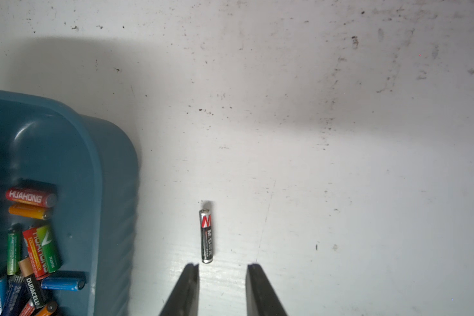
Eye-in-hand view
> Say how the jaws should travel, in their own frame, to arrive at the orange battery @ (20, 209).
Left by 19.7 cm, down by 5.5 cm, forward by 10.6 cm.
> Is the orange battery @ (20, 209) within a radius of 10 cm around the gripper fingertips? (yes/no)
No.
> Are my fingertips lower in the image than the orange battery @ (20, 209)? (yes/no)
Yes.
